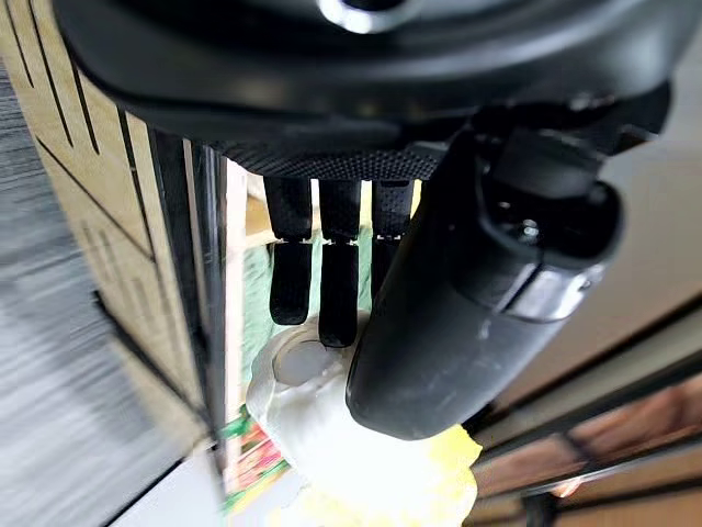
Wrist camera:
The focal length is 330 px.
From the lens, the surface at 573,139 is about 0.047 meters away.
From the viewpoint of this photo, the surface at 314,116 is 0.050 meters away.
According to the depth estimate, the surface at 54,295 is 0.897 meters from the camera.
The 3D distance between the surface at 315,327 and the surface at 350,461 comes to 0.055 meters.
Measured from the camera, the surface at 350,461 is 0.131 meters away.
